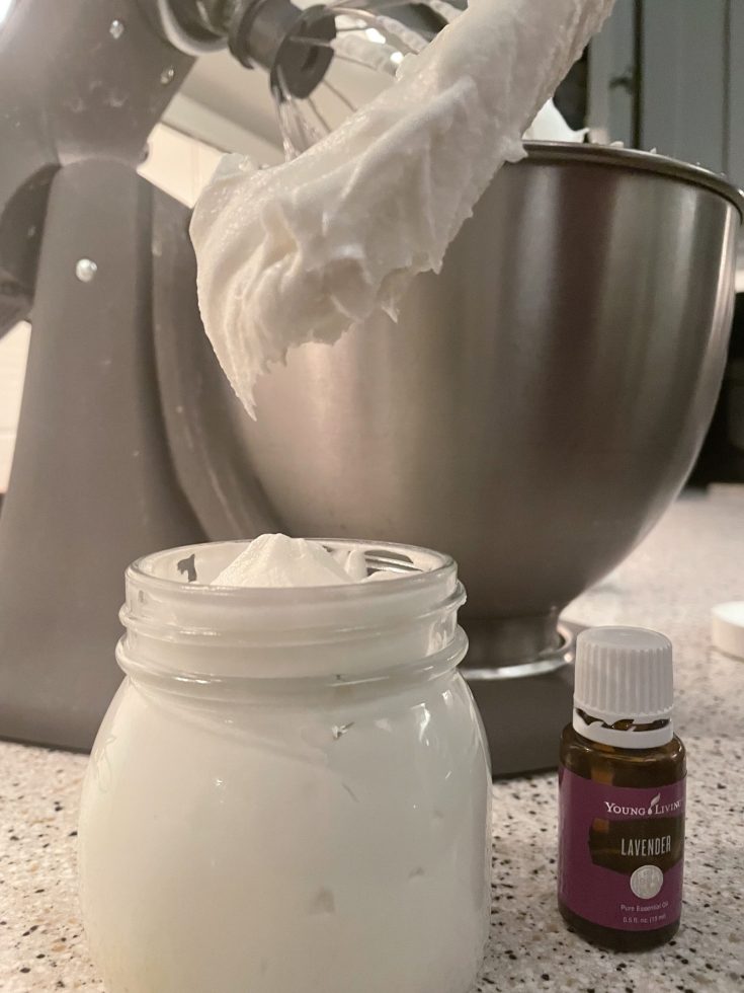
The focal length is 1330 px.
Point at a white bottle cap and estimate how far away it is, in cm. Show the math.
Position in the image: (624, 685)
Edges: (616, 627), (631, 747)
Span in the image = √((631 - 616)² + (747 - 627)²) = 121 px
Physical span ≈ 2.7 cm
Depth = focal length · physical span / span in the image = 1330 · 2.7 / 121 = 29.7 cm
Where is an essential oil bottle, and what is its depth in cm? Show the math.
Position in the image: (622, 794)
Edges: (622, 627), (622, 949)
Span in the image = 949 - 627 = 322 px
Physical span ≈ 7.1 cm
Depth = focal length · physical span / span in the image = 1330 · 7.1 / 322 = 29.3 cm
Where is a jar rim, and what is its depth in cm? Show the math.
Position in the image: (290, 615)
Edges: (119, 615), (460, 606)
Span in the image = √((460 - 119)² + (615 - 606)²) = 341 px
Physical span ≈ 7.0 cm
Depth = focal length · physical span / span in the image = 1330 · 7.0 / 341 = 27.3 cm
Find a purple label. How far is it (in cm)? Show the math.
Position in the image: (621, 852)
Edges: (598, 783), (645, 929)
Span in the image = √((645 - 598)² + (929 - 783)²) = 153 px
Physical span ≈ 3.4 cm
Depth = focal length · physical span / span in the image = 1330 · 3.4 / 153 = 29.6 cm
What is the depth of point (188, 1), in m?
0.412
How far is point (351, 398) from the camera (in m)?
0.378
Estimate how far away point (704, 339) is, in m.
0.396
